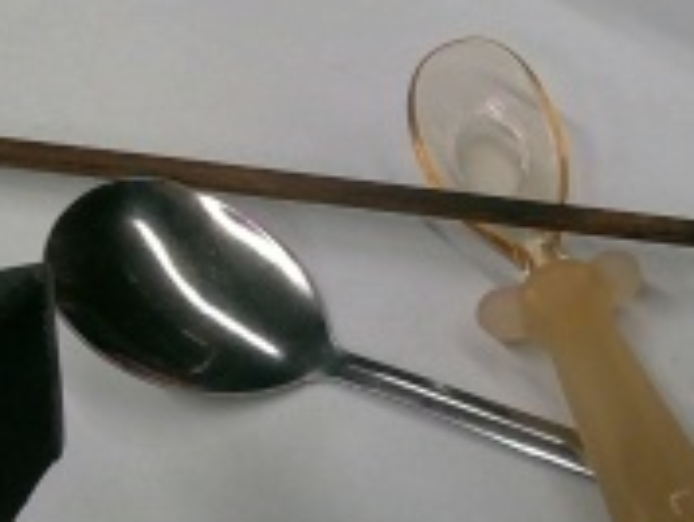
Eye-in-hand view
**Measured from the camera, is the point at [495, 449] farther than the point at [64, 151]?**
Nope.

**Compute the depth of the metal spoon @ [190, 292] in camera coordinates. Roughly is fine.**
The metal spoon @ [190, 292] sits about 0.14 meters away.

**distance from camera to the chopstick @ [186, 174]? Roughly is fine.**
0.16 meters.

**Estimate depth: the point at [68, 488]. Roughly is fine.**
Roughly 0.14 meters.

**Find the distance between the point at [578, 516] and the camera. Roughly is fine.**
Close to 0.12 meters.

